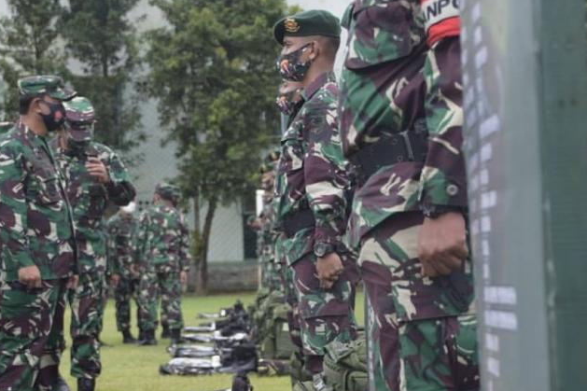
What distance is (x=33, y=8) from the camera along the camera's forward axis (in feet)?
107

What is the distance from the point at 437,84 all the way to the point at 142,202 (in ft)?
96.5

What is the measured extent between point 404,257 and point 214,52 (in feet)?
96.1

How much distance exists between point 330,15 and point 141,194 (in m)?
27.9

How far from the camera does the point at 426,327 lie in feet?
10.4

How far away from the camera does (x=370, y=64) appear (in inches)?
136

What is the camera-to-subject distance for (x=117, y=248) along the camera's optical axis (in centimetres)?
1709

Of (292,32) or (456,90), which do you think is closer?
(456,90)

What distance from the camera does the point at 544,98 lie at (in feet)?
5.42

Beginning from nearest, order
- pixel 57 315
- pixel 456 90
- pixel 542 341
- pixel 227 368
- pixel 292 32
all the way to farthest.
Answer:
pixel 542 341 < pixel 456 90 < pixel 292 32 < pixel 57 315 < pixel 227 368

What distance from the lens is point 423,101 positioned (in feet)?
11.1

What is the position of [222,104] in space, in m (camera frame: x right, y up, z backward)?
(-1.96, 2.50, -31.30)

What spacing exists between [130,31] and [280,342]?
23.3 m

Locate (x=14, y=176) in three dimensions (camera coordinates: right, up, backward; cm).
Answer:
(-172, 11, -697)

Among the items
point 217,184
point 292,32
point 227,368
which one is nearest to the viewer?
point 292,32

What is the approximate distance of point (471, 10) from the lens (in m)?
2.04

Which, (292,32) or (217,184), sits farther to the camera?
(217,184)

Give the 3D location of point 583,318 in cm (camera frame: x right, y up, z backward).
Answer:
(42, -18, -163)

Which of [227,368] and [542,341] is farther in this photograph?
[227,368]

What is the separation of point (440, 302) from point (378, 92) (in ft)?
2.25

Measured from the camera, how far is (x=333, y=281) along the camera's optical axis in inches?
225

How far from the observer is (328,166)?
18.6 feet

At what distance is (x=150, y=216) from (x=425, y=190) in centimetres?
1291
